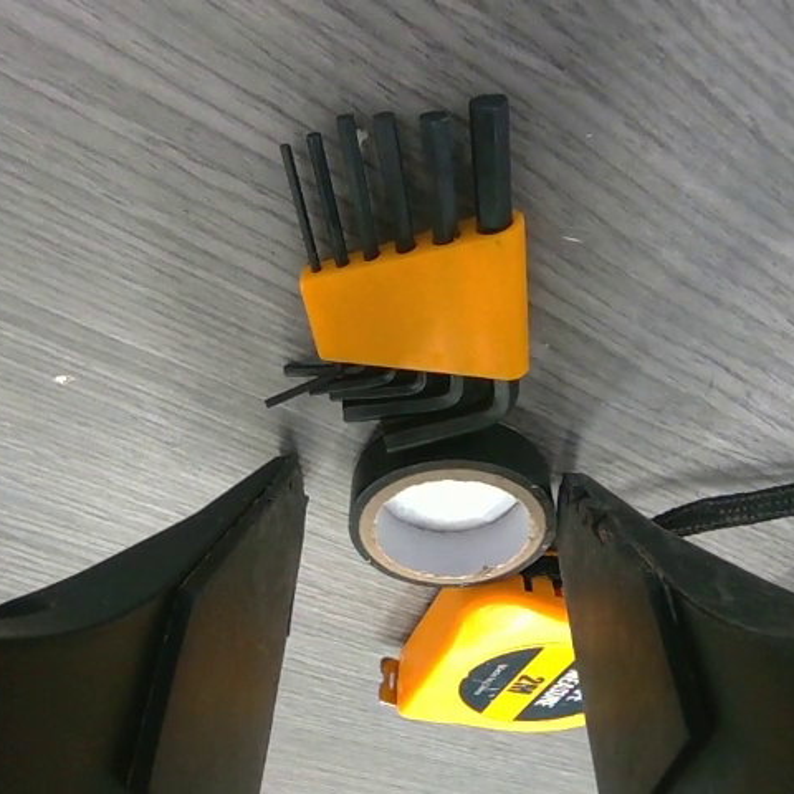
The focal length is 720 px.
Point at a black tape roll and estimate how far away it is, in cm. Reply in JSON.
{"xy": [452, 550], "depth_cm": 15.4}
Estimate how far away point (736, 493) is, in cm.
15.8
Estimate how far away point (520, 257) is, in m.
0.109
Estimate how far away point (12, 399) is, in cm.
13.5
